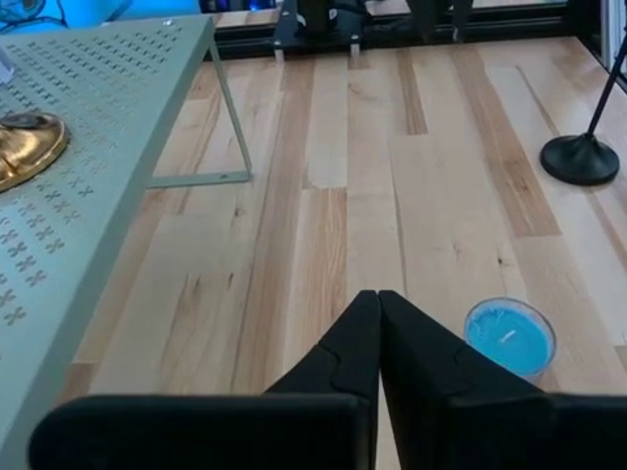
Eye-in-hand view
<question>So how far away from us is the point at [400, 191] in this picture in cm? Digits only.</question>
<answer>41.0</answer>
<question>Depth of the point at [13, 166] from the viewer in cm? Digits only.</question>
<answer>21.7</answer>
<question>Tell me if the point at [4, 289] is nearer to the camera than 10 centimeters. Yes or no?</question>
<answer>No.</answer>
<question>Any idea how far the point at [20, 102] is from the point at [4, 289] in cm? Digits only.</question>
<answer>16.7</answer>
<question>Please tell me the depth of the point at [20, 102] as seen from the camera. [cm] Digits only.</question>
<answer>27.3</answer>
<question>Which one is less deep in the scene, the point at [365, 341] or the point at [242, 303]?</question>
<answer>point at [365, 341]</answer>
<question>Between the point at [242, 303] and the point at [433, 234], what's the distance in cm? Digits only.</question>
<answer>17.3</answer>
